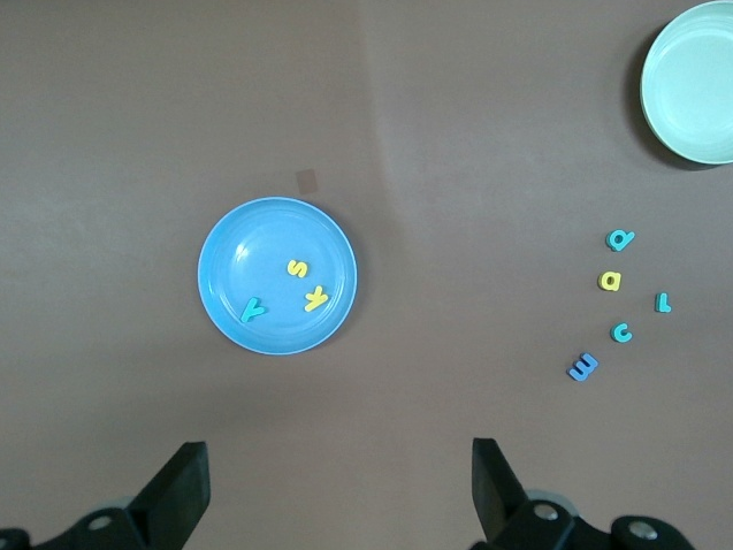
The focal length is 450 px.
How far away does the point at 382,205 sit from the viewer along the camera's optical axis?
1.887ft

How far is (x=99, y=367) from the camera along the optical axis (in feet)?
1.92

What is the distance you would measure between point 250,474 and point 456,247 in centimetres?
41.0

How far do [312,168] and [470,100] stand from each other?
21.9 cm

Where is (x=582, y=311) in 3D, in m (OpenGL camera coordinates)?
(0.288, -0.048, -0.588)

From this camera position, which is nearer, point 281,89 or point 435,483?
point 281,89

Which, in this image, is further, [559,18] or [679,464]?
[679,464]

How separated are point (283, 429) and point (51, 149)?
0.47 meters

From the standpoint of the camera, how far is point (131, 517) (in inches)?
4.27

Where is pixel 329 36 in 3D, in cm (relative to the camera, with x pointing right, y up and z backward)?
(-4.6, 29.9, -55.9)

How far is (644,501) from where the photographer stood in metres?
0.61

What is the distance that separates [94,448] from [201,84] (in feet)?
1.63

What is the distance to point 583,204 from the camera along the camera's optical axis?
0.58 metres

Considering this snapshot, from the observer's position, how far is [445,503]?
0.60 meters

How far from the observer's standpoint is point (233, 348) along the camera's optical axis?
23.05 inches

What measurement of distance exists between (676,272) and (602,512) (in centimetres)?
34.6

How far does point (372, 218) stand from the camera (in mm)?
576

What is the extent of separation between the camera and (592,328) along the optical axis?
59.0 centimetres

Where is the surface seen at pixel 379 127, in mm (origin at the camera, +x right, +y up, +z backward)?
(16, 188, -568)

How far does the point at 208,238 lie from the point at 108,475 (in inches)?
13.90
